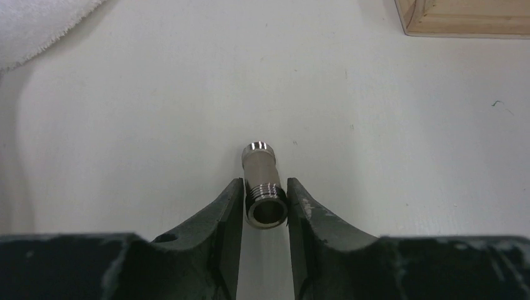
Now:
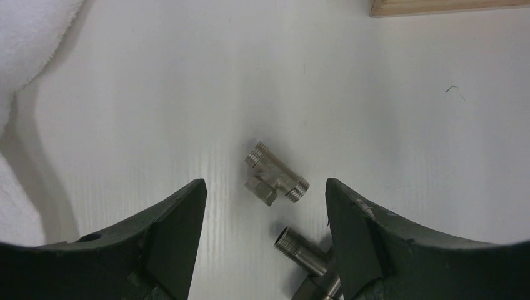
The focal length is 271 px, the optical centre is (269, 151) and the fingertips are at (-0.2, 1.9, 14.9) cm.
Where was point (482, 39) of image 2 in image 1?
[514, 61]
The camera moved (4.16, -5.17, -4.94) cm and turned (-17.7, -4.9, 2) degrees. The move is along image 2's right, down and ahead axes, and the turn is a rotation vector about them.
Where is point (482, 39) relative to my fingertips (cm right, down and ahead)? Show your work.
In image 1: (514, 61)
Lens distortion: small
With the camera's turn undone = (514, 61) rotated by (17.7, 4.9, -2) degrees = (609, -75)
Shift in x = 609 − 482 = 127 px
Pixels from centre = 609 − 269 = 340 px
Depth = (focal length × move right − pixels from centre × move ahead) ÷ shift = (271 × 4.16 − 340 × (-4.94)) ÷ 127 = (1127.36 − (-1679.6)) ÷ 127 = 2806.96 ÷ 127 = 22.1 cm
Right of the camera ≈ 17.6 cm
Down from the camera ≈ -9.3 cm
Offset = (right, down, depth) − fingertips = (17.6, -9.3, 22.1) − (-0.2, 1.9, 14.9) = (17.8, -11.2, 7.2) cm
If I closed now, would that point be between the fingertips? no
